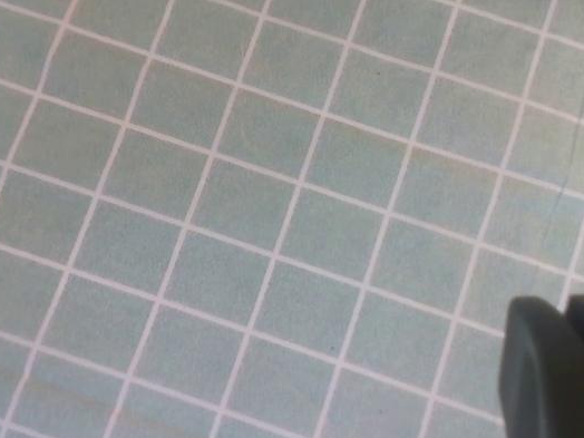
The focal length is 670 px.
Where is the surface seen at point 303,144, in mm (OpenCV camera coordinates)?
(6, -40, 358)

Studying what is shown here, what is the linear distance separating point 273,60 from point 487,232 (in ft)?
0.48

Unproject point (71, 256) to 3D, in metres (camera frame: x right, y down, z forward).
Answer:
(-0.112, 0.019, 0.349)

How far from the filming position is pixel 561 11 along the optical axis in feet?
1.21

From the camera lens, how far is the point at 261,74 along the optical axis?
0.36 metres

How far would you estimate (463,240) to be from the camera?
0.35 meters

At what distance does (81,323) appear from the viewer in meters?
0.34

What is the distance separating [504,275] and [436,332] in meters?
0.05

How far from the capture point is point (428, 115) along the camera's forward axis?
14.18 inches

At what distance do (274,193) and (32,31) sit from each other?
0.16 metres

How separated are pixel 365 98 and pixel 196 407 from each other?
182 mm

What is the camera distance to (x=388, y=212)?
0.35 metres

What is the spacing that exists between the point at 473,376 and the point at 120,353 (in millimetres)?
177

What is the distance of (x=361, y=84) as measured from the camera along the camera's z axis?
36.3 centimetres

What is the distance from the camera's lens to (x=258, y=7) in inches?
14.57

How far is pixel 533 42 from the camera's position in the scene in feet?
1.20

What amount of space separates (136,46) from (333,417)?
0.722ft

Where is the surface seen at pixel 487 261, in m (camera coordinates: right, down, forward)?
(0.101, 0.022, 0.348)
